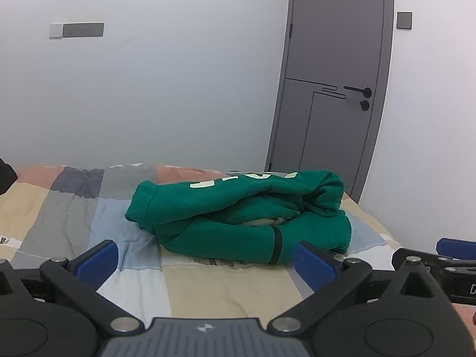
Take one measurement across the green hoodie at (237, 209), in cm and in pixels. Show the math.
Physical span ≈ 18.9 cm
Edge pixels: (236, 175), (240, 262)
Span in the image = √((240 − 236)² + (262 − 175)²) = 87 px
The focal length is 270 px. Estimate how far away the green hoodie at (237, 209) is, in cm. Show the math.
Distance from the camera = focal length × physical span / span in the image = 270 × 18.9 / 87 = 58.7 cm
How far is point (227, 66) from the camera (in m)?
1.85
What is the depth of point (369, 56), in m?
1.23
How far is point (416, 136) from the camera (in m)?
1.04
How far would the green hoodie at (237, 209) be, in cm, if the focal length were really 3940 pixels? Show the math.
Distance from the camera = focal length × physical span / span in the image = 3940 × 18.9 / 87 = 855.9 cm
